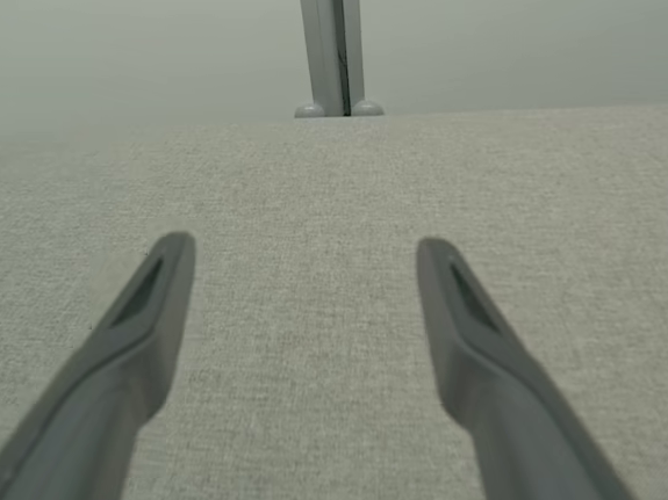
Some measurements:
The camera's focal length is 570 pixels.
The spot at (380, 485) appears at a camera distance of 173 millimetres.
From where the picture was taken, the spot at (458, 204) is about 284 millimetres away.
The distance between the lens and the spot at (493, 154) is 326 millimetres.
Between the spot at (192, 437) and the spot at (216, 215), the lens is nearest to the spot at (192, 437).
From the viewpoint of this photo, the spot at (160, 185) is 328 millimetres away.
